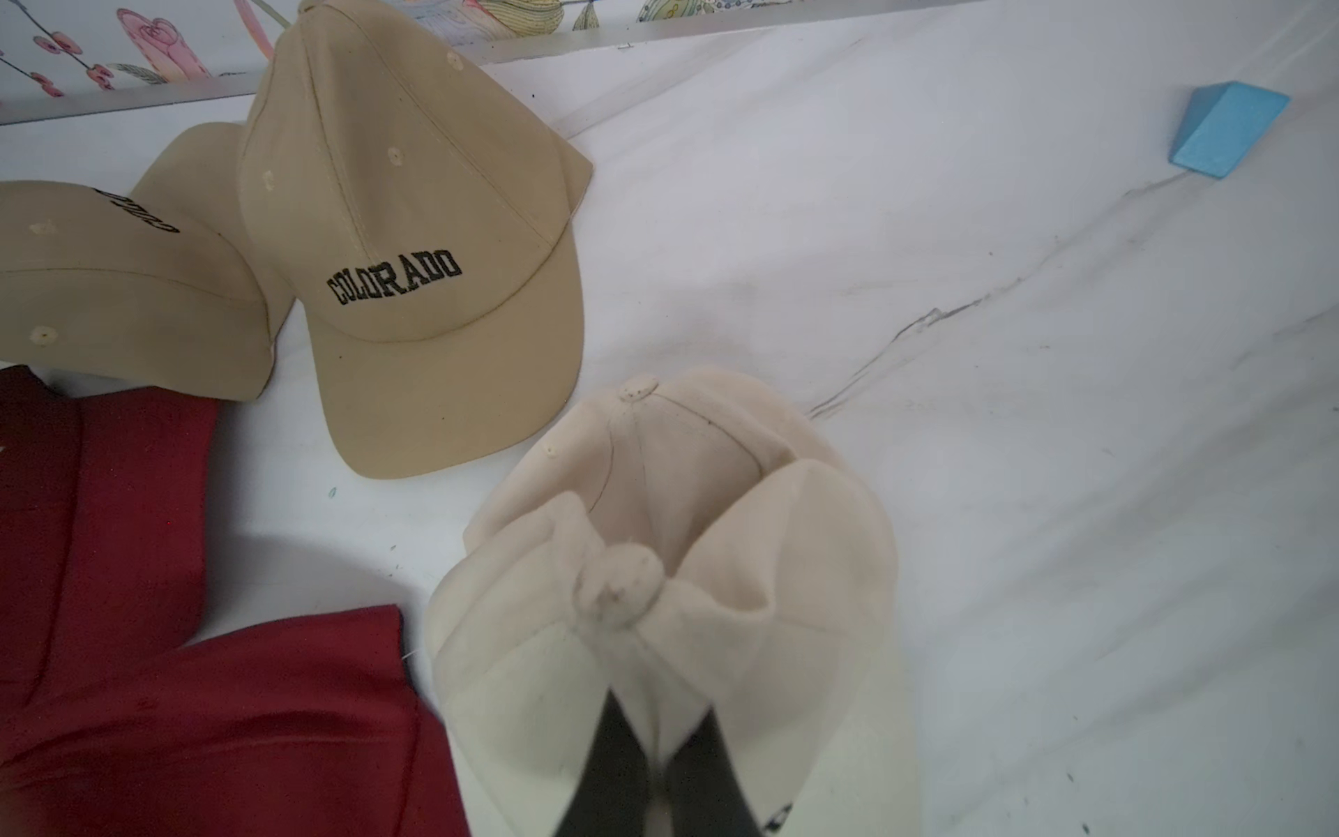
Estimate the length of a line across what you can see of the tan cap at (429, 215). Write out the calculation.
True span ~ 17.8 cm
Endpoints: (284, 275), (579, 155)
Span in pixels = sqrt((579 - 284)**2 + (275 - 155)**2) = 318 px
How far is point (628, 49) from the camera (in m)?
0.34
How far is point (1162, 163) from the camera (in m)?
0.27
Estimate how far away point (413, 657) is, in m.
0.24
